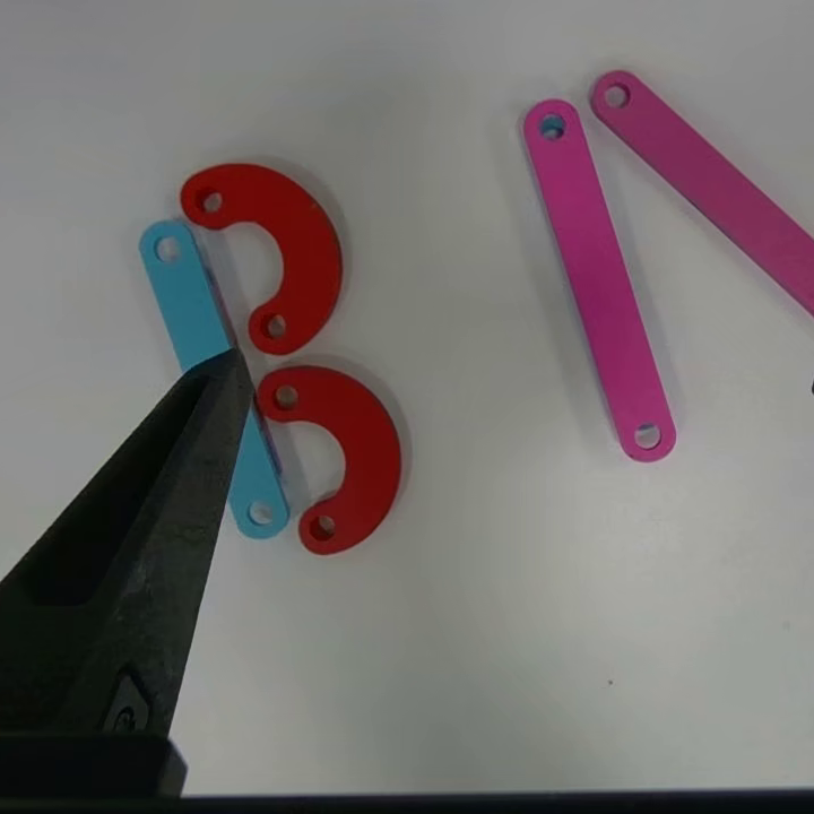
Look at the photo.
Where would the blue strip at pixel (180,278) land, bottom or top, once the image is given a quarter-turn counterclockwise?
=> Bottom.
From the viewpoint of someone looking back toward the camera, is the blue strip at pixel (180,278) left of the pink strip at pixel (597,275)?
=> No.
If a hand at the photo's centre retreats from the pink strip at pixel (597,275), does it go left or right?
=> Left.
